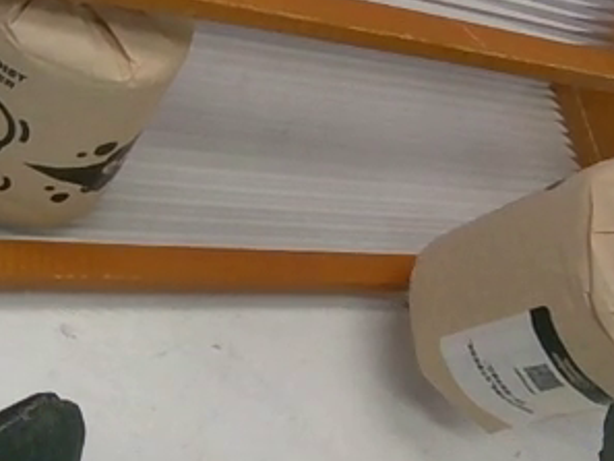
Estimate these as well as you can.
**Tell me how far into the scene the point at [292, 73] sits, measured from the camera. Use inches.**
21.8 inches

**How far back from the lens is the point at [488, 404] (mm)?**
414 millimetres

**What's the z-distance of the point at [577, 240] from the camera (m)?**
0.355 metres

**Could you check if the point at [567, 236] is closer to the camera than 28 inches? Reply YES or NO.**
YES

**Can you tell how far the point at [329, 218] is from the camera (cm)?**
51.1 centimetres

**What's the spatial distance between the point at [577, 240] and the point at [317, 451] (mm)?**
167 millimetres

